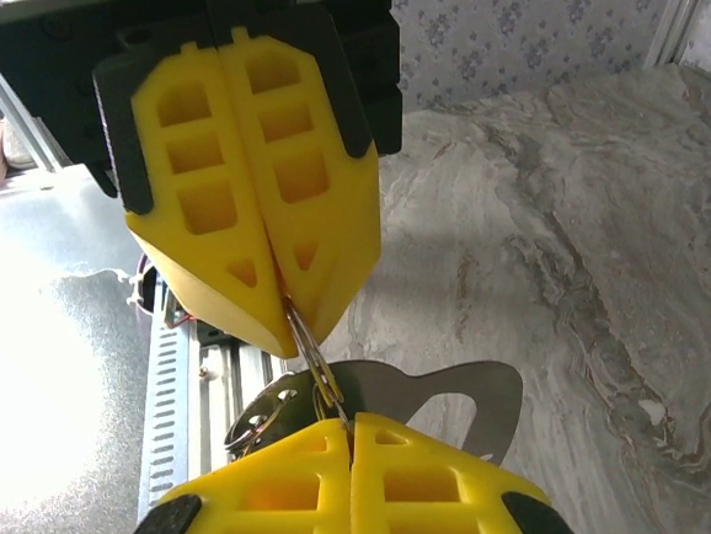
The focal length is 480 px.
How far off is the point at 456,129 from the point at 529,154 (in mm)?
113

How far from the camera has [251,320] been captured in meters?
0.090

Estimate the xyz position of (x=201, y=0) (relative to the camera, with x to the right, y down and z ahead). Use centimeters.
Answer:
(-3.7, -6.3, 11.1)

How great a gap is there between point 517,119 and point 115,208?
0.582 m

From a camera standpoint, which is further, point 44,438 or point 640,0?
point 640,0

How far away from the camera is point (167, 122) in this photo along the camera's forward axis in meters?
0.097

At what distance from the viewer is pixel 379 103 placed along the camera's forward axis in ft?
0.491

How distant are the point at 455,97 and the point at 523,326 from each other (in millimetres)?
488

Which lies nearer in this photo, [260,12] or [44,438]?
[260,12]

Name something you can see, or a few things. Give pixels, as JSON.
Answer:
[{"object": "keyring", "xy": [314, 361]}]

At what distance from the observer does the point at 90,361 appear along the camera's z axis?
472mm

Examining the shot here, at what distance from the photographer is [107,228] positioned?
1.994 feet

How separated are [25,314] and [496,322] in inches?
19.80

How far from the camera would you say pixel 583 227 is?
547 millimetres

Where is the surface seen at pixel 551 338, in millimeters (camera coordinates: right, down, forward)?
(183, 67, 451)

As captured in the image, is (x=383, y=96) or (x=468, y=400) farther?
(x=468, y=400)

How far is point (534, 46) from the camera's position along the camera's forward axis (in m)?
0.777

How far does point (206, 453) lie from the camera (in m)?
0.401
